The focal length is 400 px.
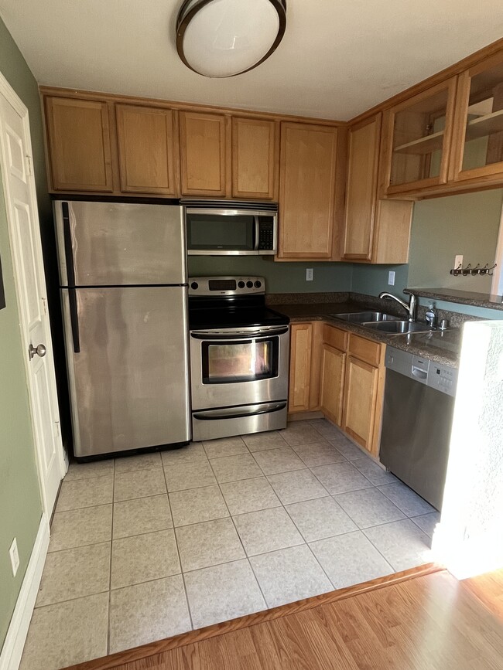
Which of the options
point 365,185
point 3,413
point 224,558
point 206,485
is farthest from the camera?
point 365,185

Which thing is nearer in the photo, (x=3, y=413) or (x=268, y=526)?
(x=3, y=413)

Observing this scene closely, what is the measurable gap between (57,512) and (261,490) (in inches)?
44.3

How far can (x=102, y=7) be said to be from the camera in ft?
5.53

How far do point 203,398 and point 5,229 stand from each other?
167 centimetres

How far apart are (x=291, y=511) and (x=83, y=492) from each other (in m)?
1.22

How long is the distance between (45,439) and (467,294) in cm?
275

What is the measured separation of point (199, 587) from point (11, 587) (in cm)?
71

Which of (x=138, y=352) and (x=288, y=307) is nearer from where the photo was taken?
(x=138, y=352)

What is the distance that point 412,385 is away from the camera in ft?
7.20

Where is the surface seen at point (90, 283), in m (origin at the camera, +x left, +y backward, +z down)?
(0.97, -2.40, -0.31)

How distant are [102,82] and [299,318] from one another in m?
2.01

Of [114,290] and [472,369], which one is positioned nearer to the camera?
[472,369]

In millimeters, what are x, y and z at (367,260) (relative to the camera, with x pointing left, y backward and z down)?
(-890, -3035, -568)

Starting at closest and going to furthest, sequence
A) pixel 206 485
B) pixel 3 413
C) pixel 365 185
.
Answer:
pixel 3 413, pixel 206 485, pixel 365 185

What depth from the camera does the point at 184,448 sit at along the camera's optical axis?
9.39ft

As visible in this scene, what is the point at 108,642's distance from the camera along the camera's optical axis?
144 cm

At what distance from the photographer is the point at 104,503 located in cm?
223

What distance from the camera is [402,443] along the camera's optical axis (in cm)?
231

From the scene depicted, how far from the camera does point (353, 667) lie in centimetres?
135

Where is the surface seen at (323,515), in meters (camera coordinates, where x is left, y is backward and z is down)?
(-0.39, -2.13, 0.97)

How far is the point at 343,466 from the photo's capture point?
104 inches

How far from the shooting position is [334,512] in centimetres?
216
